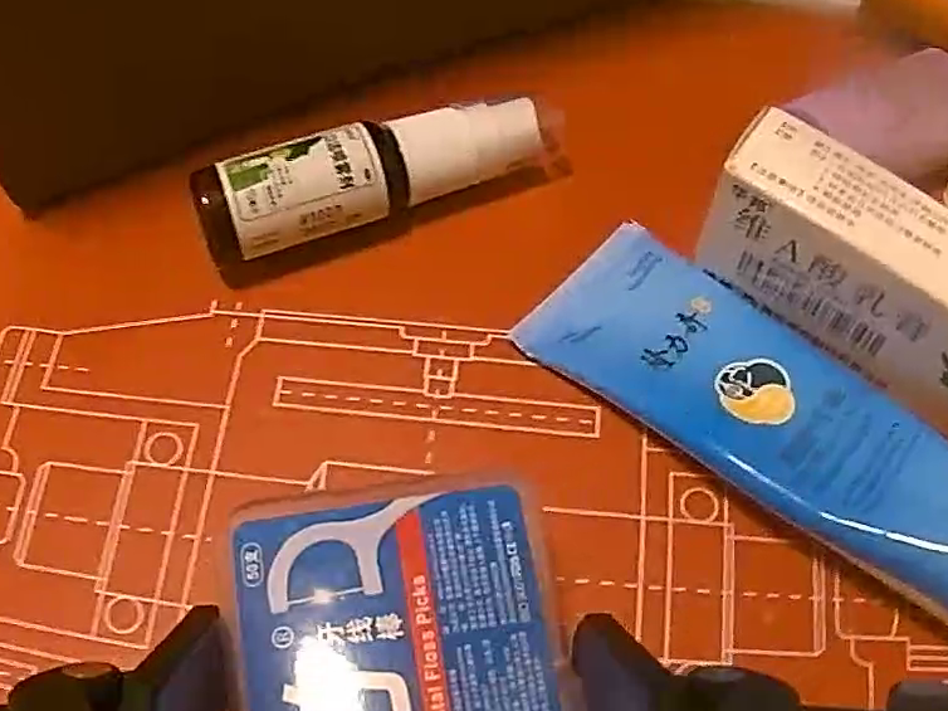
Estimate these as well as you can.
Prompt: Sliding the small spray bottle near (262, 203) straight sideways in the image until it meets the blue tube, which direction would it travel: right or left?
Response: Right

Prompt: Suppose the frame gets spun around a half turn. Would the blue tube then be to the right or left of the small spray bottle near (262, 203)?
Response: Left

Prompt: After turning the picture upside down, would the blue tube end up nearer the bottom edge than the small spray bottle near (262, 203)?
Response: No

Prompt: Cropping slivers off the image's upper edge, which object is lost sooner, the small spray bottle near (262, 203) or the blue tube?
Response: The small spray bottle

